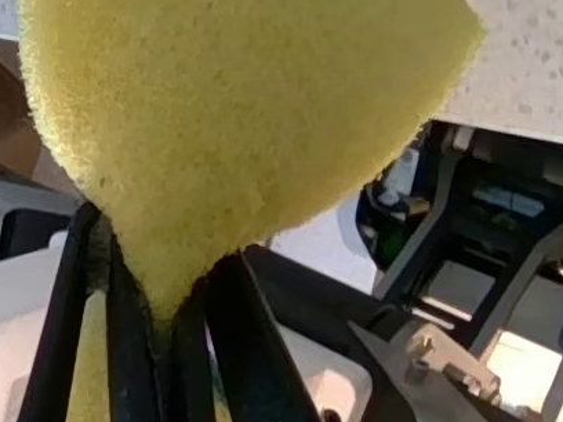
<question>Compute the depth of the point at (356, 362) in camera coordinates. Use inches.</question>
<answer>Depth: 17.8 inches.</answer>
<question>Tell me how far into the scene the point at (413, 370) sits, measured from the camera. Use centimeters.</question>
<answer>I'd estimate 45.2 centimeters.</answer>
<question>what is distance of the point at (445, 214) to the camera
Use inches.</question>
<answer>42.3 inches from the camera.</answer>
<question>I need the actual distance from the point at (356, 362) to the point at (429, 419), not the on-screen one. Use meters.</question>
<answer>Around 0.046 meters.</answer>
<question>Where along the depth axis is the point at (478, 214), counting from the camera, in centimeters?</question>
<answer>That's 107.0 centimeters.</answer>
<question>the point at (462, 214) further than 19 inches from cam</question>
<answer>yes</answer>
